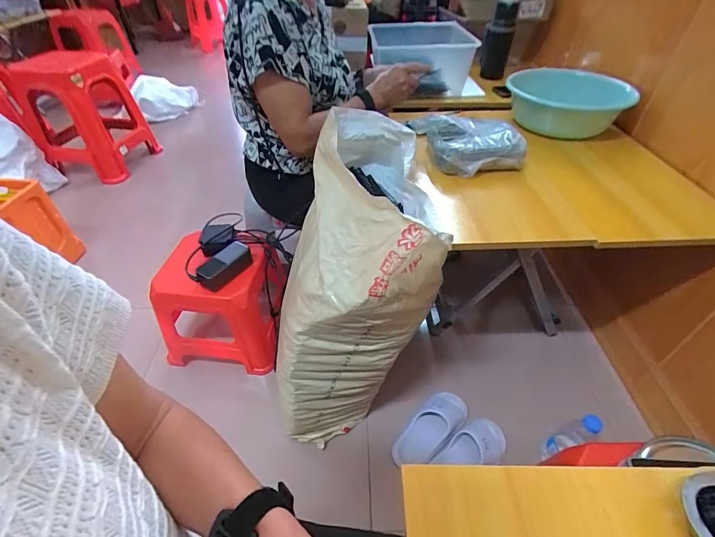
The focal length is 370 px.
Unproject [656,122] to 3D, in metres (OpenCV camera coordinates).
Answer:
(0.738, -0.359, 0.902)

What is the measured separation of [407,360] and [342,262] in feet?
2.122

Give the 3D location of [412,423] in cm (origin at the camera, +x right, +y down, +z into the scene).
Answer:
(13.3, 37.6, 88.6)

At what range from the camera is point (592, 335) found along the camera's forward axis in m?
1.063

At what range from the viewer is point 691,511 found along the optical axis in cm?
31.2

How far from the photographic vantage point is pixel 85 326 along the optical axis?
0.758 feet

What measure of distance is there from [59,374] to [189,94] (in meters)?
1.983

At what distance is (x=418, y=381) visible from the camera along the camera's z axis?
42.94 inches

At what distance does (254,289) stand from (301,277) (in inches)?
12.68

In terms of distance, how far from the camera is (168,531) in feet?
0.837

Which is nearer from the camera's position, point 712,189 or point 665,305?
point 712,189

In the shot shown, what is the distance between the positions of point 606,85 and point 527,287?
586mm

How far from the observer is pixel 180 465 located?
0.895 feet

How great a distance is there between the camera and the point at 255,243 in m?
0.945

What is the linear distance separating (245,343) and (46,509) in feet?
2.570

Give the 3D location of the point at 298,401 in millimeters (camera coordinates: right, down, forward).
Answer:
(-125, 281, 774)

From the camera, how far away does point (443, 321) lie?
1.086 m

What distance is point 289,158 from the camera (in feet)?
2.885

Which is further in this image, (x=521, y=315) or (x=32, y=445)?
(x=521, y=315)

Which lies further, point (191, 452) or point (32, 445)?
point (191, 452)

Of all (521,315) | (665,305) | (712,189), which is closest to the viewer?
(712,189)

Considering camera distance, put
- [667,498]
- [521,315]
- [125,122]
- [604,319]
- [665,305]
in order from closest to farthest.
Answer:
[667,498], [665,305], [604,319], [521,315], [125,122]

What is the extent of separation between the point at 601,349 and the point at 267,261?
0.965 metres
